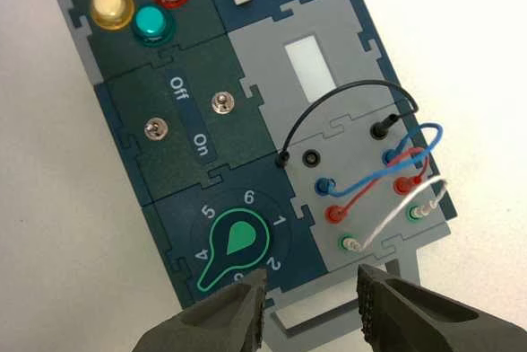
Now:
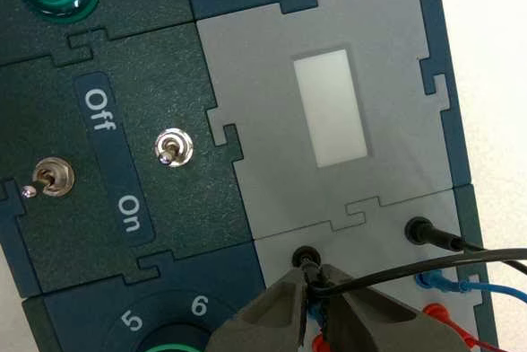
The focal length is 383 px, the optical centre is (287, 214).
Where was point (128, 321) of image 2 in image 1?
[206, 212]
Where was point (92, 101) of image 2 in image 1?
[174, 84]
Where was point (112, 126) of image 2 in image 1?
[186, 96]
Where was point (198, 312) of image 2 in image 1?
[248, 201]
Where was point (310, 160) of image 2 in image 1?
[303, 98]
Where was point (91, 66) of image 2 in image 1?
[172, 65]
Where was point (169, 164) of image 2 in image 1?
[221, 113]
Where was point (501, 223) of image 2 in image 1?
[456, 151]
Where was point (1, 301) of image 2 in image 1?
[108, 256]
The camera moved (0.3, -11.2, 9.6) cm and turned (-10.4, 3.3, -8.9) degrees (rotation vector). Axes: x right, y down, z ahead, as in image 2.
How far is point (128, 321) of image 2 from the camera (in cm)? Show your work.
In image 1: (206, 212)
Lens distortion: small
Corrected for the turn = (206, 212) rotated by (10.4, -3.3, 8.9) degrees = (188, 127)
Parallax in y = 127 - 321 = -194 px
Pixels from centre = 127 - 214 = -87 px
Depth = (focal length × move down - pixels from centre × move ahead) / parallax = (383 × (-11.2) - (-87) × 9.6) / (-194) = (-4289.6 - (-835.2)) / (-194) = -3454.4 / (-194) = 17.8 cm
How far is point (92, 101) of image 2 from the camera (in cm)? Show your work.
In image 1: (174, 84)
Lens distortion: small
Corrected for the turn = (174, 84) rotated by (10.4, -3.3, 8.9) degrees = (168, -23)
Parallax in y = -23 - 101 = -124 px
Pixels from centre = -23 - 214 = -237 px
Depth = (focal length × move down - pixels from centre × move ahead) / parallax = (383 × (-11.2) - (-237) × 9.6) / (-124) = (-4289.6 - (-2275.2)) / (-124) = -2014.4 / (-124) = 16.2 cm
